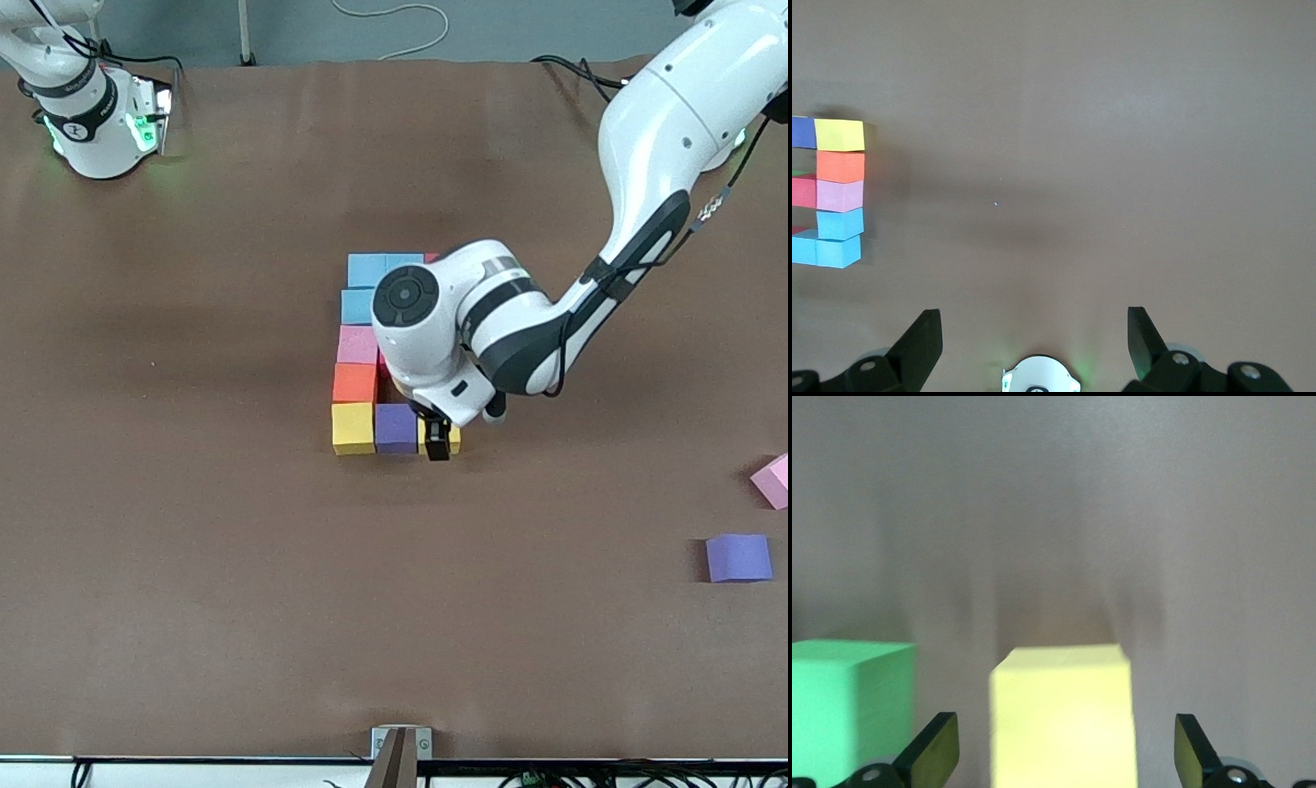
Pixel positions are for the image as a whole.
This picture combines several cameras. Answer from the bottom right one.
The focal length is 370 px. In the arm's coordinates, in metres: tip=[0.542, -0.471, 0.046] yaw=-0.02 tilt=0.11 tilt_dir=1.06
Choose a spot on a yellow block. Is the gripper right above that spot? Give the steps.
Yellow block: at (1062, 724)
Spot straight below the gripper: (1066, 734)
Error right in the picture ≈ -0.001 m
Error up in the picture ≈ 0.008 m
Picture right, in the arm's axes = (cos(yaw), sin(yaw)) = (cos(-0.02), sin(-0.02)) = (1.000, -0.020)
Picture up, in the arm's axes = (-sin(yaw), cos(yaw)) = (0.020, 1.000)
Move = error right × picture right + error up × picture up = -0.001 × (1.000, -0.020) + 0.008 × (0.020, 1.000) = (-0.001, 0.008) m
Goal = tip + move = (0.542, -0.471) + (-0.001, 0.008) = (0.541, -0.463) m
Distance to move = √((-0.001)² + 0.008²) = 0.008 m
Lined up (within 0.02 m)? 0.008 < 0.02, so yes
